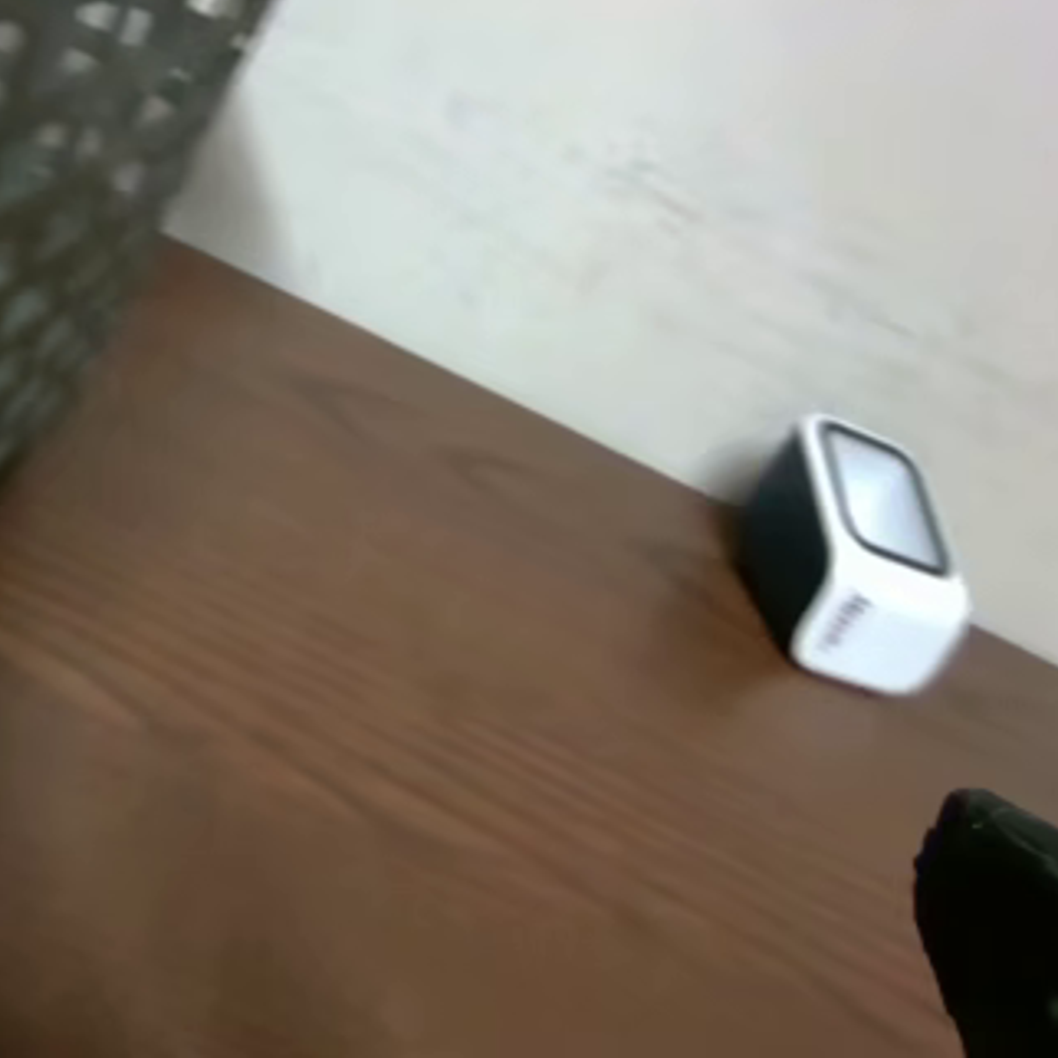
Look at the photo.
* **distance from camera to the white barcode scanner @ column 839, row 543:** 50.4 cm.
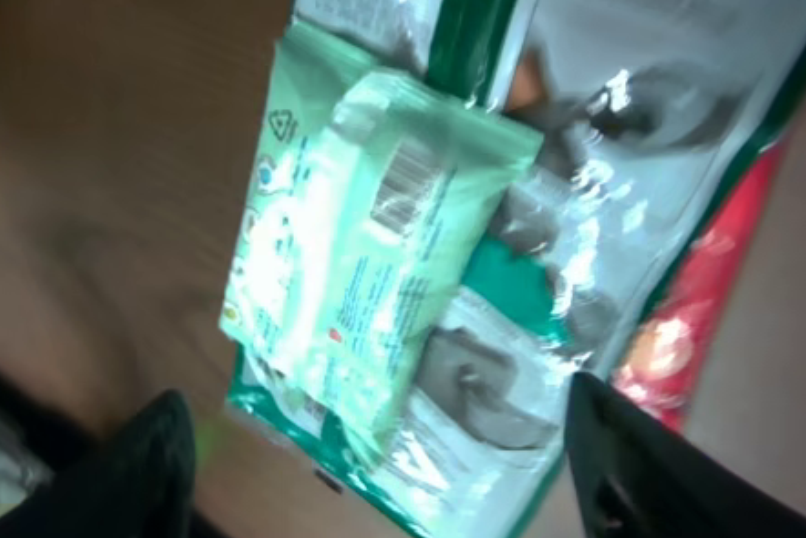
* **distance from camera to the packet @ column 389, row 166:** 16.1 cm.
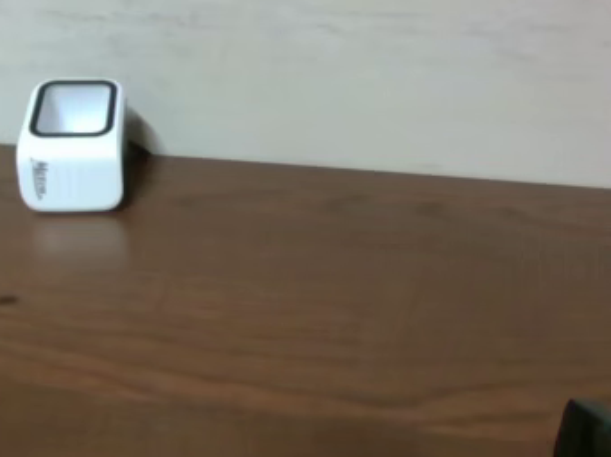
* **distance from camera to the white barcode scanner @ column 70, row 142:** 48.0 cm.
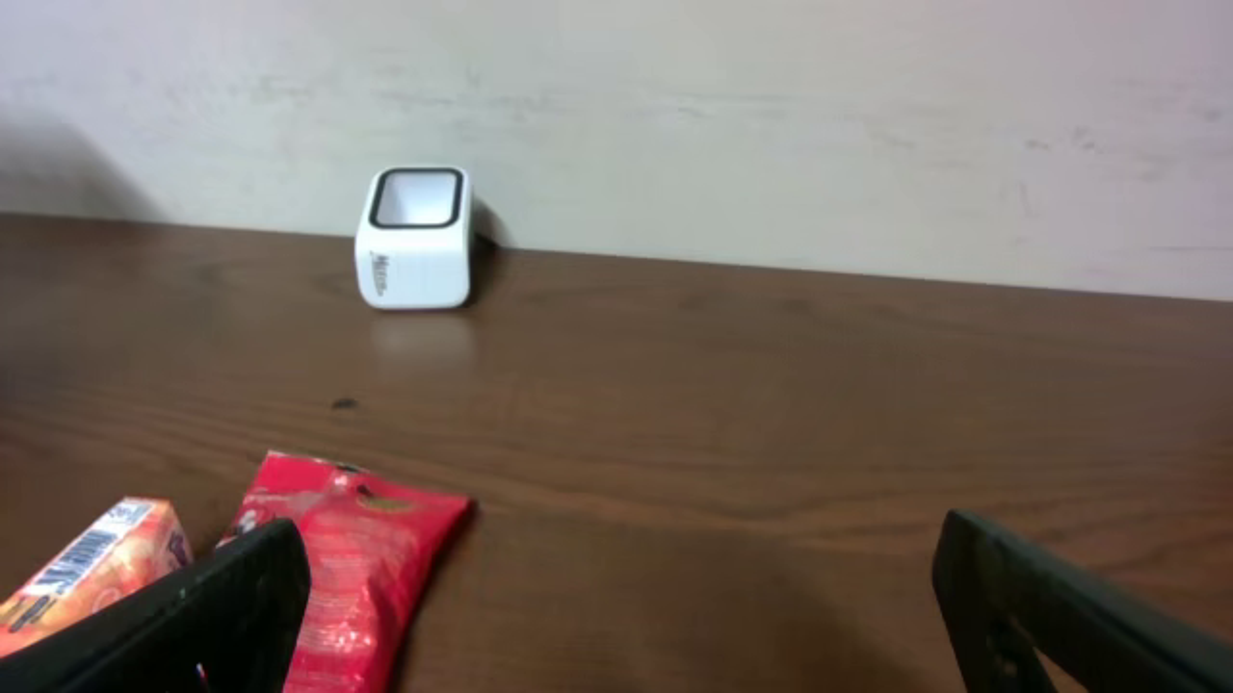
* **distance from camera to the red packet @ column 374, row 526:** 26.8 cm.
